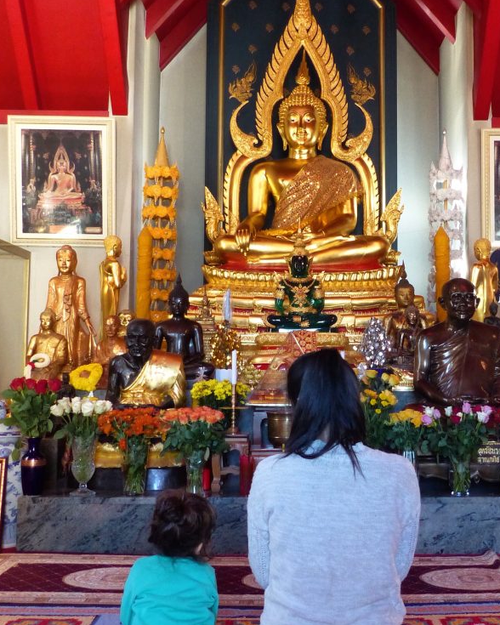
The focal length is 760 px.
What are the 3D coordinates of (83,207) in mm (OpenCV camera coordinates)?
(-1487, -942, 6973)

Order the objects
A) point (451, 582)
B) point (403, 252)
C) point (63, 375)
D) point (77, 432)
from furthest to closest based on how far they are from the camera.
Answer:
point (403, 252)
point (63, 375)
point (77, 432)
point (451, 582)

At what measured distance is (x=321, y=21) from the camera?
837 cm

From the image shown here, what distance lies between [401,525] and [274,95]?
7.03 metres

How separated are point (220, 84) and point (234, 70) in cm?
22

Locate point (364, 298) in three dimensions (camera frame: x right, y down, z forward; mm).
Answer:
(1014, -128, 6722)

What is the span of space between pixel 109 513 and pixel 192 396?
0.91 metres

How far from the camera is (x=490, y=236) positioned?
22.4 feet

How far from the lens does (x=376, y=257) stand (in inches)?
272

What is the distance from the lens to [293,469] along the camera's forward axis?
5.30 feet

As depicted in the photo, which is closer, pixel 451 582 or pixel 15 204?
pixel 451 582

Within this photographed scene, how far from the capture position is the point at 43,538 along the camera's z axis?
3632 millimetres

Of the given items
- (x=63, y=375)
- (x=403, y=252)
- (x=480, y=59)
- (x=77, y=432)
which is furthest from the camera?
(x=403, y=252)

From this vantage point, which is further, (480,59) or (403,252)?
(403,252)

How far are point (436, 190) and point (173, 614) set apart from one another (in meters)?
5.89

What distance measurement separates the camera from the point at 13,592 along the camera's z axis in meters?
2.97

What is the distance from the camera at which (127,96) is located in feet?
22.8

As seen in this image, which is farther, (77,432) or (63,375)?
(63,375)

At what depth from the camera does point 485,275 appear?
6237 millimetres

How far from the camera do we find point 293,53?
8.12m

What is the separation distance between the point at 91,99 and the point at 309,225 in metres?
2.35

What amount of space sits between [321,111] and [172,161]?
1673mm

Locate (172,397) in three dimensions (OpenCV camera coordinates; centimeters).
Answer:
(-43, 48, 426)
